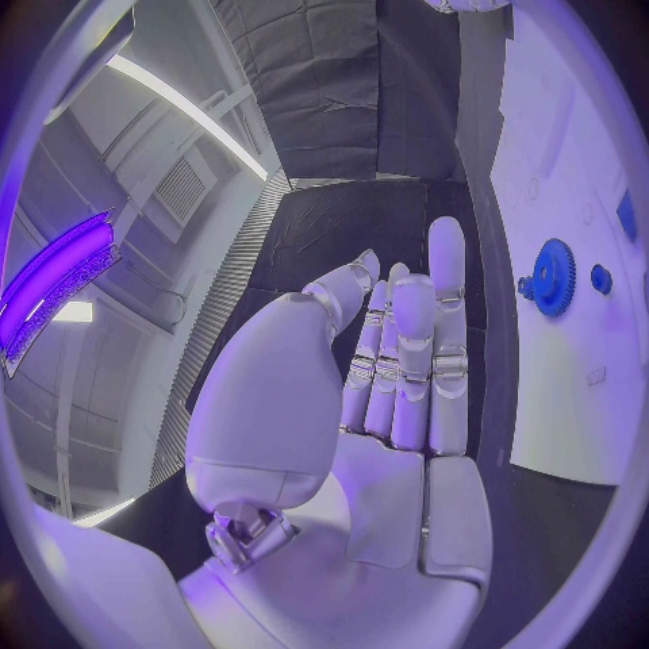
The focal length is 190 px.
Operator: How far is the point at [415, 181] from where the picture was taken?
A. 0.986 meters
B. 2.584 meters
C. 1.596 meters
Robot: A.
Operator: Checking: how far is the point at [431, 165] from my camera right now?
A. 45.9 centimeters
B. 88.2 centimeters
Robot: B.
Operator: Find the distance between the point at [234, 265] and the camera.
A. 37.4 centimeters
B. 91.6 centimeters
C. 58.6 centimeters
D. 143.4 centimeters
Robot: D.
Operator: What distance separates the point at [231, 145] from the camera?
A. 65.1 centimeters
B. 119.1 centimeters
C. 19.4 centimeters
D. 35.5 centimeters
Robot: B.
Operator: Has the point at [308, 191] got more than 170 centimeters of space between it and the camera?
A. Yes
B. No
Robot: B.
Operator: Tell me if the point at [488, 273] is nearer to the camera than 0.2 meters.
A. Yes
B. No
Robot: B.
